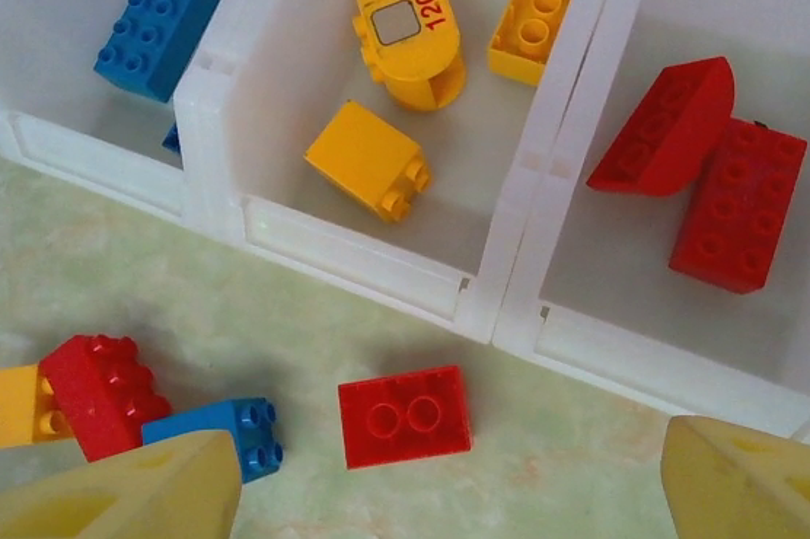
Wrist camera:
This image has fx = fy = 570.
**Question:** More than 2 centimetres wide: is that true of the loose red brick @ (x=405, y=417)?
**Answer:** yes

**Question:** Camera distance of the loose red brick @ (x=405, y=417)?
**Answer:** 21.8 centimetres or so.

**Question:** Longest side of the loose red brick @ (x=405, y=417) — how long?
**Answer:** Probably 4.9 centimetres.

